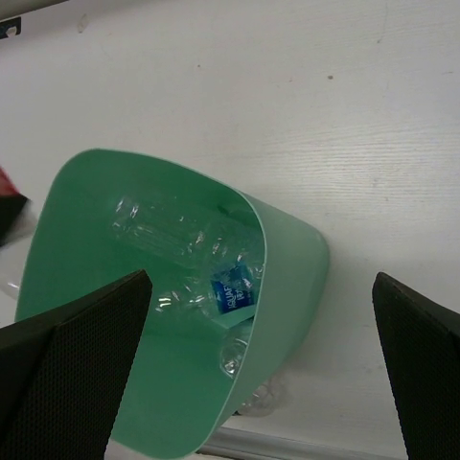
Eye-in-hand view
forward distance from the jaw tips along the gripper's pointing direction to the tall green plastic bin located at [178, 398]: 1.7 centimetres
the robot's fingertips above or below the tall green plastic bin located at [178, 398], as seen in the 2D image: above
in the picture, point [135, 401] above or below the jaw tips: below
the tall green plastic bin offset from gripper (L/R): left 8.2 centimetres
